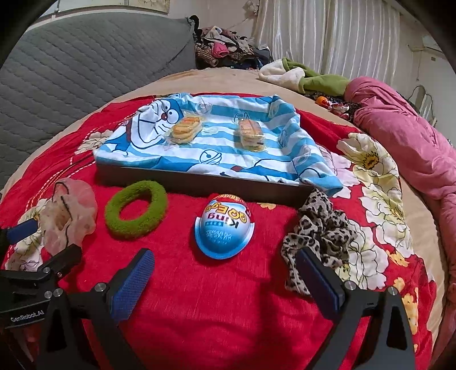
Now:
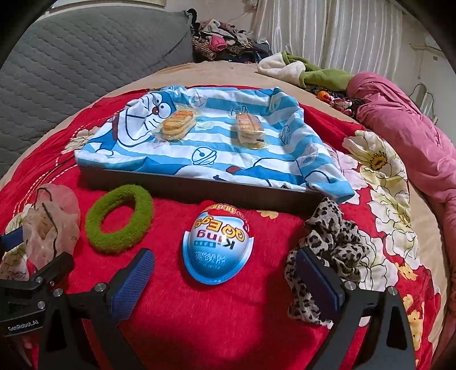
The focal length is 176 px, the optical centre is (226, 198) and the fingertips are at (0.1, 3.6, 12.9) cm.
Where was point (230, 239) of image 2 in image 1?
[235, 219]
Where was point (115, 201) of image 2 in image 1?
[132, 195]
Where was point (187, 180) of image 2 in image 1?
[197, 176]
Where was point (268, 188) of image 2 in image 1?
[266, 183]
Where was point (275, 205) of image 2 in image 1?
[273, 198]
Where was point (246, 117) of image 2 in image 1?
[248, 122]
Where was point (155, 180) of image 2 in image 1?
[169, 176]
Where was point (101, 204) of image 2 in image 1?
[119, 197]
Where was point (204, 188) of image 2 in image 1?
[211, 184]
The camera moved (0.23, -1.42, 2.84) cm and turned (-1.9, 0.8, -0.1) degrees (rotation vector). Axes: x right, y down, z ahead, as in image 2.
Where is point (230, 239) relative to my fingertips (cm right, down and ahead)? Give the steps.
Match in image 1: (235, 219)
Lens distortion: small
Corrected for the turn = (235, 219) rotated by (1.9, -0.8, 0.1) degrees = (232, 213)
Shift in y = 213 − 239 = -26 px
Pixels from centre = 213 − 198 = 15 px
Depth = (focal length × move down − pixels from centre × move ahead) ÷ shift = (176 × (-1.42) − 15 × 2.84) ÷ (-26) = (-249.92 − 42.6) ÷ (-26) = -292.52 ÷ (-26) = 11.3 cm
Right of the camera = (x − centre x) × depth ÷ focal length = (230 − 226) × 11.3 ÷ 176 = 0.3 cm
Down from the camera = (y − centre y) × depth ÷ focal length = (239 − 198) × 11.3 ÷ 176 = 2.6 cm
Offset = (right, down, depth) − fingertips = (0.3, 2.6, 11.3) − (0.1, 3.6, 12.9) = (0.2, -1.0, -1.6) cm
Between the fingers? maybe
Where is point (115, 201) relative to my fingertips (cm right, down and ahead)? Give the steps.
Match in image 1: (132, 195)
Lens distortion: too large to triangulate
Depth ≈ 16.4 cm
Right of the camera ≈ -12.2 cm
Down from the camera ≈ 0.3 cm
Offset = (right, down, depth) − fingertips = (-12.2, 0.3, 16.4) − (0.1, 3.6, 12.9) = (-12.3, -3.3, 3.5) cm
Between the fingers? no
